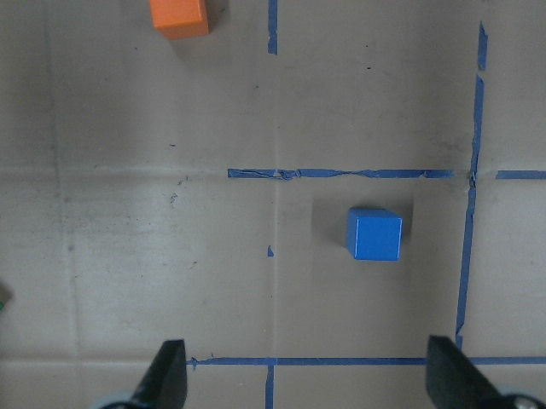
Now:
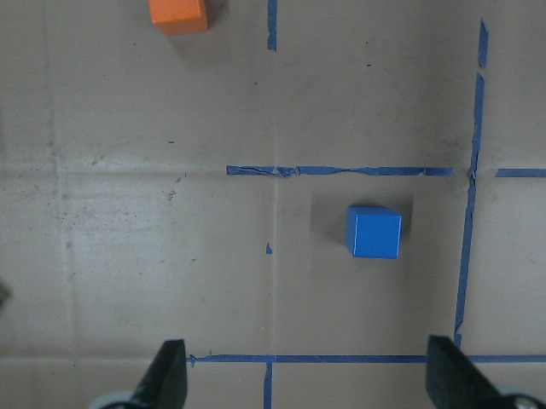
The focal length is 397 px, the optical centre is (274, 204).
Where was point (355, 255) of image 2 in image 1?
[356, 257]
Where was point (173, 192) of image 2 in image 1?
[174, 195]
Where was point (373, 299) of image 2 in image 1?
[374, 301]
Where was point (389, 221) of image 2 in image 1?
[390, 223]
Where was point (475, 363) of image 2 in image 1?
[476, 364]
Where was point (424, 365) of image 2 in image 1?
[425, 366]
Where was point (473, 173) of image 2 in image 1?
[474, 175]
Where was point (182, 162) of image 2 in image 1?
[183, 165]
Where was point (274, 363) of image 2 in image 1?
[275, 366]
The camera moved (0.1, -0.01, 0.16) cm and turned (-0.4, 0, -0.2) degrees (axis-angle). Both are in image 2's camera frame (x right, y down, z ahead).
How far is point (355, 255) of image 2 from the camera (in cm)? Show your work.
In image 1: (356, 257)
Lens distortion: small
Without the rotation = (356, 257) rotated by (0.4, 0, 0.2) degrees = (356, 254)
Parallax in x = 356 - 355 = 1 px, too small to triangulate
Depth by eye ~ 42.6 cm
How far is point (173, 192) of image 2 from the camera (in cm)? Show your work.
In image 1: (174, 195)
Lens distortion: small
Without the rotation = (174, 195) rotated by (0.4, 0, 0.2) degrees = (174, 192)
Parallax in x = 174 - 173 = 1 px, too small to triangulate
Depth by eye ~ 46.7 cm
